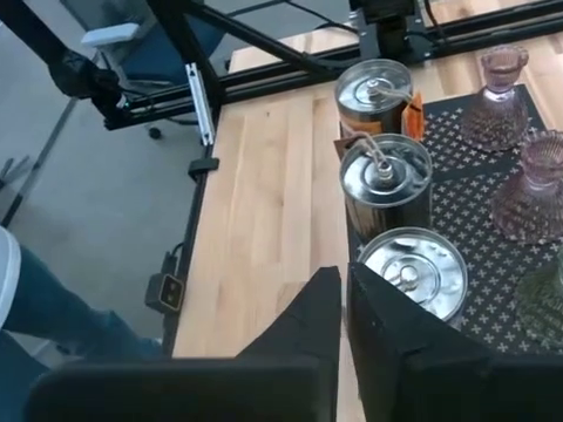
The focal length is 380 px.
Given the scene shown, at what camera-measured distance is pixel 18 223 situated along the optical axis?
2.29m

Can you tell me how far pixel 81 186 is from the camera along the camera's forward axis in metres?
2.27

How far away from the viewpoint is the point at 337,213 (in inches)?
22.47

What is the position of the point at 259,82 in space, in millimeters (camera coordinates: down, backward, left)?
(-266, -794, 44)

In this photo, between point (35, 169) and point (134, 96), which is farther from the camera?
point (35, 169)

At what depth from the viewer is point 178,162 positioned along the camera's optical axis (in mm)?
2099

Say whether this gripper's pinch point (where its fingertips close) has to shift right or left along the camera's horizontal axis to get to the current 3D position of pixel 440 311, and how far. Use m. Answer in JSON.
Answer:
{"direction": "right", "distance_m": 0.085}

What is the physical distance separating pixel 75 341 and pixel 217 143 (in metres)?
0.74

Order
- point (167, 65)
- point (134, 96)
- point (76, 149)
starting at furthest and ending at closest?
point (76, 149), point (167, 65), point (134, 96)

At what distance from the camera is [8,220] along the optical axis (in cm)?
232.6

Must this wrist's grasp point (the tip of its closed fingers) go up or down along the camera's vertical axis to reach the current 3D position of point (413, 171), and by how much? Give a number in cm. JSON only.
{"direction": "up", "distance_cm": 5.1}

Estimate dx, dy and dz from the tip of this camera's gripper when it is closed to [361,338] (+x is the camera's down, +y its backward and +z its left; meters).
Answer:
(0.010, 0.023, 0.000)

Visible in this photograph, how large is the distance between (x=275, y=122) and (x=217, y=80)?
0.16m

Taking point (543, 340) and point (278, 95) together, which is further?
point (278, 95)

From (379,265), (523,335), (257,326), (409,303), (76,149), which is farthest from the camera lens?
(76,149)

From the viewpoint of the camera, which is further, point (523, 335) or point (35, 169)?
point (35, 169)

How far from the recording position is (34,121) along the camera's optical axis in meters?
2.91

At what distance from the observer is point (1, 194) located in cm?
251.5

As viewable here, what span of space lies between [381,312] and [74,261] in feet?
7.09

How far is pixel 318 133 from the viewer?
67.6 centimetres

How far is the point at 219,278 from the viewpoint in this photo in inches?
22.77

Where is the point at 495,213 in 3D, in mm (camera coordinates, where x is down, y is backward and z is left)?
(3, -340, -199)

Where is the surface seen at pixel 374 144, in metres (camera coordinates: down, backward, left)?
(-0.057, -0.321, -0.080)

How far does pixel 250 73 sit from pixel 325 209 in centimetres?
38.9

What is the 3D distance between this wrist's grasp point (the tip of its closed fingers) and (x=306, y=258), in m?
0.44

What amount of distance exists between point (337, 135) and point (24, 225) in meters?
2.25

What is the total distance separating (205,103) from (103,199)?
1616 mm
